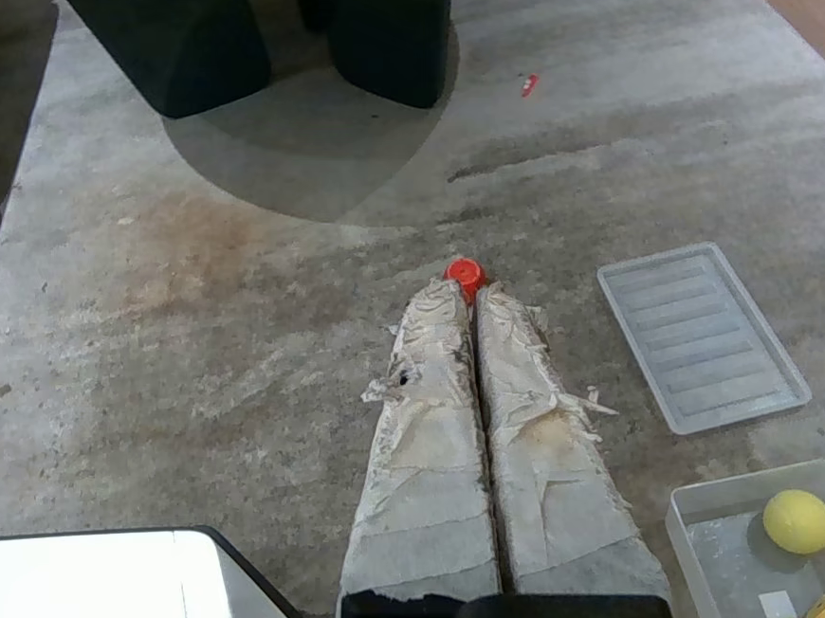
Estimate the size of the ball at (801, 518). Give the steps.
Real size ≈ 6.5 cm
Edges: (776, 544), (821, 500)
Size in pixels = sqrt((821 - 776)^2 + (544 - 500)^2) = 63 px
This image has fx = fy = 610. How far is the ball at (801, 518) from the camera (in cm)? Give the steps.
Distance from the camera = focal length * real size / size in pixels = 610 * 6.5 / 63 = 62.9 cm
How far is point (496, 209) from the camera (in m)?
0.979
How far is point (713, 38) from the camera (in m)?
1.160
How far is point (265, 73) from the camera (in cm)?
119.5
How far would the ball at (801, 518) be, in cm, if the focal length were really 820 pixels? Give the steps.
Distance from the camera = focal length * real size / size in pixels = 820 * 6.5 / 63 = 84.6 cm
